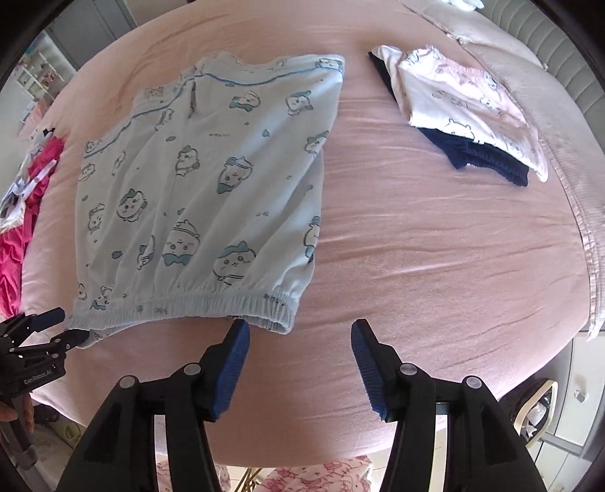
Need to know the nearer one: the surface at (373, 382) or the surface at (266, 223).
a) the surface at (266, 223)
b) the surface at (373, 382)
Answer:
b
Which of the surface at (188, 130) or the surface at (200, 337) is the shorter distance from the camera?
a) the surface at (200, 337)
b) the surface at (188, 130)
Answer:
a
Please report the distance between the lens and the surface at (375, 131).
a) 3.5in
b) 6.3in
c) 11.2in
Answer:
b
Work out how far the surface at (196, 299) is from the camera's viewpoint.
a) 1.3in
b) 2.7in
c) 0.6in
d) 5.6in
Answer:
d
